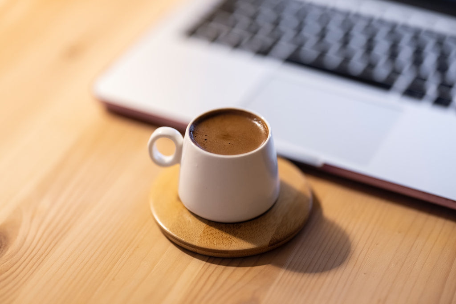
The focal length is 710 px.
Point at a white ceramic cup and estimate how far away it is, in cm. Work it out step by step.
Position in the image: (221, 176)
Edges: (148, 150), (277, 196)
Span in pixels = √((277 - 148)² + (196 - 150)²) = 137 px
True span ≈ 8.8 cm
Distance = focal length · true span / span in pixels = 710 · 8.8 / 137 = 45.6 cm
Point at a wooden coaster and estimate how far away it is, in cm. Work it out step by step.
Position in the image: (233, 232)
Edges: (156, 221), (308, 213)
Span in pixels = √((308 - 156)² + (221 - 213)²) = 152 px
True span ≈ 10.2 cm
Distance = focal length · true span / span in pixels = 710 · 10.2 / 152 = 47.6 cm
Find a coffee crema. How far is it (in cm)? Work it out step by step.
Position in the image: (228, 131)
Edges: (190, 131), (268, 131)
Span in pixels = 268 - 190 = 78 px
True span ≈ 5.2 cm
Distance = focal length · true span / span in pixels = 710 · 5.2 / 78 = 47.3 cm
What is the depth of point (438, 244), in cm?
47.5
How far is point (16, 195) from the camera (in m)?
0.515
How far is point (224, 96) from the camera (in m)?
0.572
